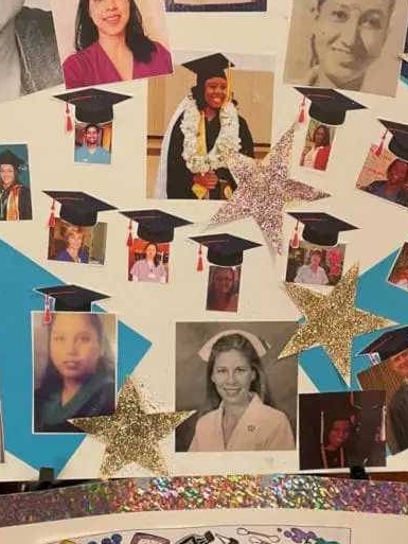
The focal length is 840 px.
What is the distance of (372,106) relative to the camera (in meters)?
0.85

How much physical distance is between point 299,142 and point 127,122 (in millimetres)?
172

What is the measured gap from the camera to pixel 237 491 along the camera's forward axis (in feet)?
2.98

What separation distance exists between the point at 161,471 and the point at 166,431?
0.05 metres

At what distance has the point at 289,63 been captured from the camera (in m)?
0.84

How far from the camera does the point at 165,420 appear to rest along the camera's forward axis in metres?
0.88

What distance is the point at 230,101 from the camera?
0.85 meters

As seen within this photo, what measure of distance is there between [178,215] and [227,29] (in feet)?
0.61

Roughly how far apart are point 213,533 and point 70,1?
1.88 feet

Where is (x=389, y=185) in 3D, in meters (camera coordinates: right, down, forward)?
(0.19, -0.09, 0.87)

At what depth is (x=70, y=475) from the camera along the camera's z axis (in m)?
0.88

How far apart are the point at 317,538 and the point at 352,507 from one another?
0.17 ft

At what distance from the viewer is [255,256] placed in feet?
2.85

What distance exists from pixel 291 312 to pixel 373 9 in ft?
1.01

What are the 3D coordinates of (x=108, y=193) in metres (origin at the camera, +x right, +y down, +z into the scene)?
(-0.10, -0.08, 0.85)

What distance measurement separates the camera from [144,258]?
0.86 metres

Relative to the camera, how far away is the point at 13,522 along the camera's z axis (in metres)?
0.88

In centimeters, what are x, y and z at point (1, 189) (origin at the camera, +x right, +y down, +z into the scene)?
(-20, -8, 84)
